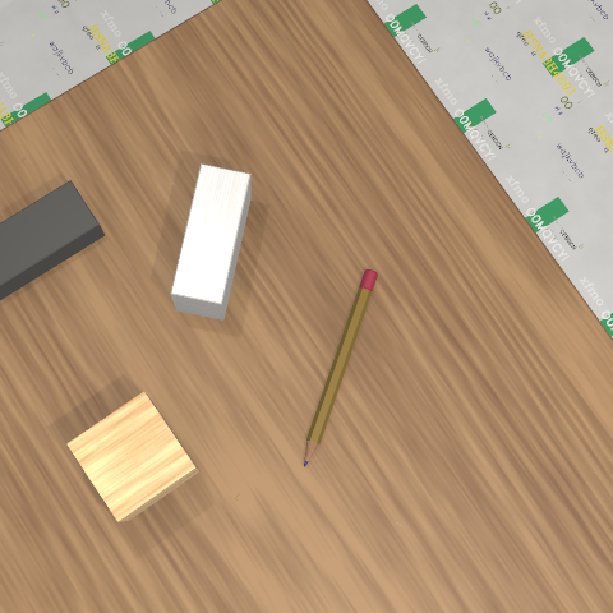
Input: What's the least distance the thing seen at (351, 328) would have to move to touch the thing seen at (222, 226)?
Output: 3.1 inches
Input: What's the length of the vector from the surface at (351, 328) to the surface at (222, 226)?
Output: 4.5 inches
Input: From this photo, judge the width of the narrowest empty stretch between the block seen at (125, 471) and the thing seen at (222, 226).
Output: 2.5 inches
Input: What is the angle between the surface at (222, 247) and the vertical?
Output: 90°
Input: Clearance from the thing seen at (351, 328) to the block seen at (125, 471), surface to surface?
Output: 2.7 inches
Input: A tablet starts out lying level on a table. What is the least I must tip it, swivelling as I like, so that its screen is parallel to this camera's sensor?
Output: 12°
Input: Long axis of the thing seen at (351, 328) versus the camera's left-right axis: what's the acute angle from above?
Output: 71°
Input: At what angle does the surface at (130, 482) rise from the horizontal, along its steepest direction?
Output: 0°
